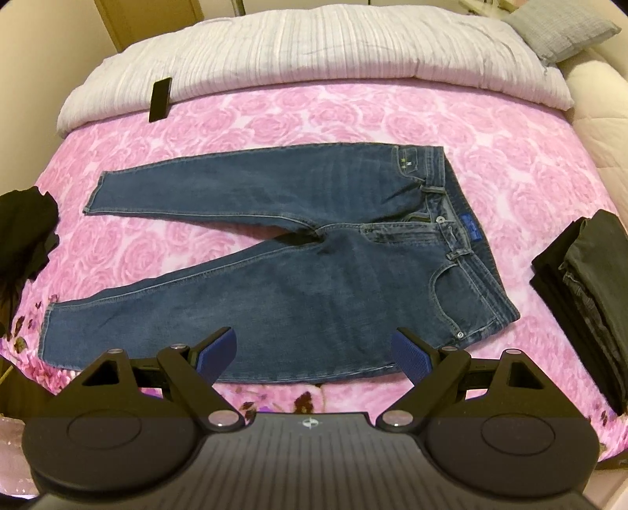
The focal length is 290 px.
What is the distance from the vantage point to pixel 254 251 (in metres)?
0.49

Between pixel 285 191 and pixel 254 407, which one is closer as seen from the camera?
pixel 254 407

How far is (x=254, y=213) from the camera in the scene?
511mm

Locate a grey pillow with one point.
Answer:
(561,27)

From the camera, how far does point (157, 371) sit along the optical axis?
7.9 cm

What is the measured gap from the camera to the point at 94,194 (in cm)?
65.7

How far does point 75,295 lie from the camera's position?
512 mm

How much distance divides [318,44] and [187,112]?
1.479 ft

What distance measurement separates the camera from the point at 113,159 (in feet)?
2.37

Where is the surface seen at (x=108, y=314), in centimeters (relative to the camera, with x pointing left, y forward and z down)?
(39.2, 46.6, 8.1)

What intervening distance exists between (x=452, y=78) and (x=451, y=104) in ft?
0.45

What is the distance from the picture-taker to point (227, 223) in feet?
1.73

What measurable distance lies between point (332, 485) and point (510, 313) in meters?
0.44

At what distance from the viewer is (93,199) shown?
0.65 meters

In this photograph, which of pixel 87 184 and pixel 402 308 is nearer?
pixel 402 308

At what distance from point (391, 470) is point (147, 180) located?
0.78m

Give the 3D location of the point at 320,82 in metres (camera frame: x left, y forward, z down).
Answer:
(-0.033, 0.723, -0.556)
